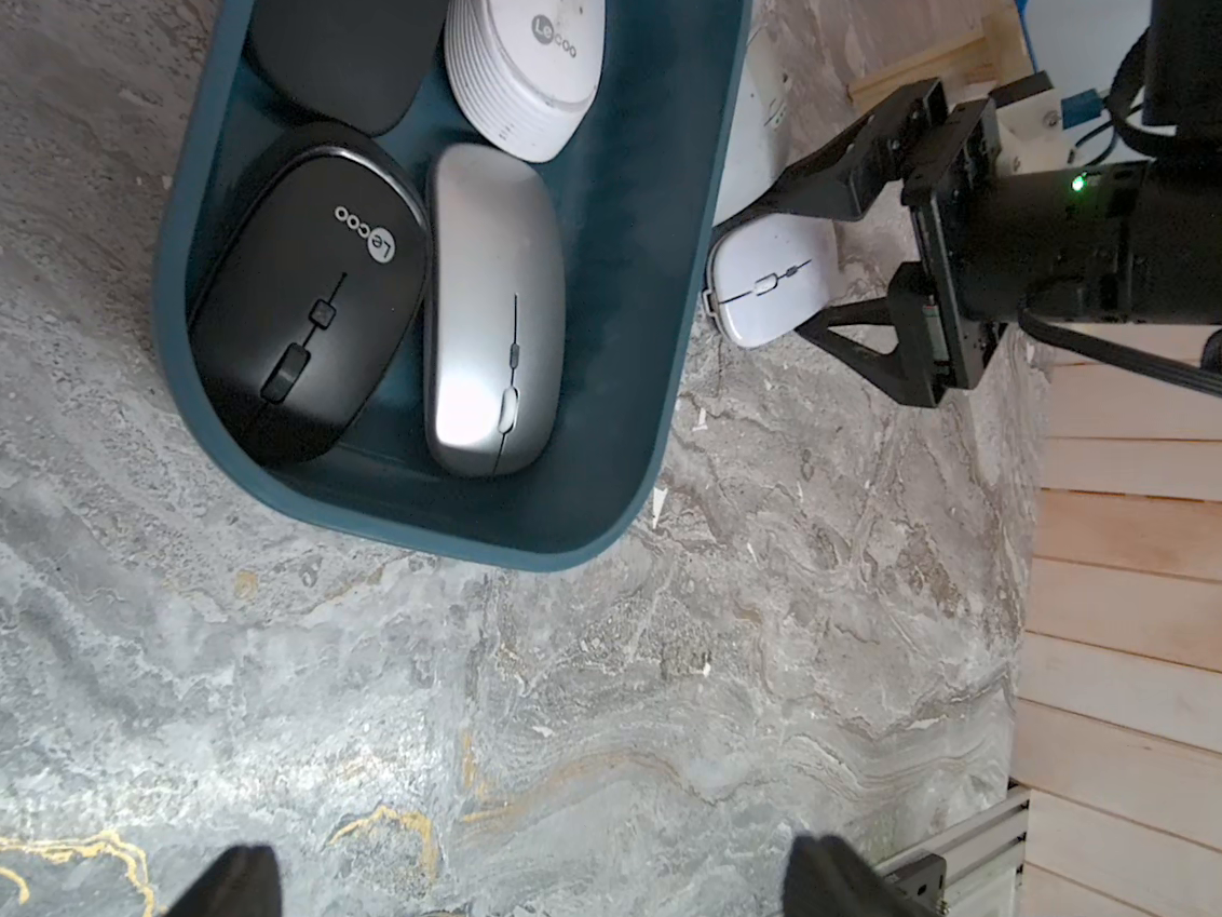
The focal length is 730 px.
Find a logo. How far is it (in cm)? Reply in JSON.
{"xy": [375, 233], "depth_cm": 21.2}
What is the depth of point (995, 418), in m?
0.60
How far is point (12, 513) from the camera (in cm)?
18.9
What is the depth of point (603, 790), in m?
0.33
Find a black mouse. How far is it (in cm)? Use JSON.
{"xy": [310, 300], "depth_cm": 20.4}
